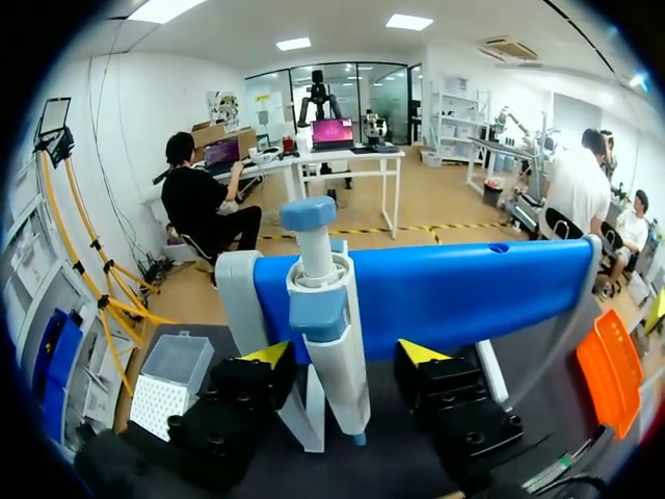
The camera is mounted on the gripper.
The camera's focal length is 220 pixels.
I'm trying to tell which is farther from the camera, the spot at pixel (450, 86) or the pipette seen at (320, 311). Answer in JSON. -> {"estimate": "spot at pixel (450, 86)"}
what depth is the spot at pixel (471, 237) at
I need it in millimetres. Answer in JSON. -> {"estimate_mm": 1830}
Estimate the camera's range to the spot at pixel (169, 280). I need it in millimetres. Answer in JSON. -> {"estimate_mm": 1630}
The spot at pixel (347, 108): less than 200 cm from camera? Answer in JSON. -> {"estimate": false}
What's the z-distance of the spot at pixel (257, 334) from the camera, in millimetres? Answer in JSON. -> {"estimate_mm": 105}
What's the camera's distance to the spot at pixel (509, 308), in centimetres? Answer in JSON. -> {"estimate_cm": 11.1}
